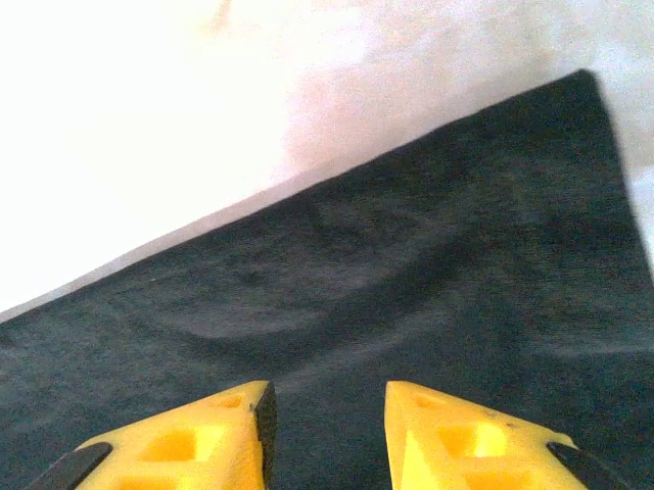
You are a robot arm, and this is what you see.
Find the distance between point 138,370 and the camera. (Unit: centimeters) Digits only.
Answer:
16.2
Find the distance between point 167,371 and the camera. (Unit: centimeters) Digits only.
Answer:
15.8
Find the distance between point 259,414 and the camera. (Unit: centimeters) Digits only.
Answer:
7.8
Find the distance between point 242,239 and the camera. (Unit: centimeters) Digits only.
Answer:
13.0
